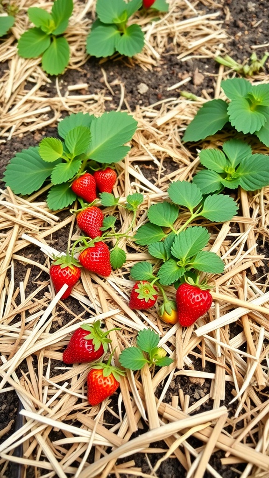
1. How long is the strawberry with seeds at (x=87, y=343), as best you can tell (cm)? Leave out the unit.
4.7
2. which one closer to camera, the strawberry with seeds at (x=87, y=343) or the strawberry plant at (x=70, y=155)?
strawberry with seeds
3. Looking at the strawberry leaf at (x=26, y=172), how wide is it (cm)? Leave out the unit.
3.9
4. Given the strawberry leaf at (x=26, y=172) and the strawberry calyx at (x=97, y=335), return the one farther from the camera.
strawberry leaf
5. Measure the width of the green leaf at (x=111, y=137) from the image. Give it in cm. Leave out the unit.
4.0
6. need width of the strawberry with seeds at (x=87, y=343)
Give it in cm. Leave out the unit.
2.7
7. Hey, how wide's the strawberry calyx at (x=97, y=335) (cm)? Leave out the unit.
2.4
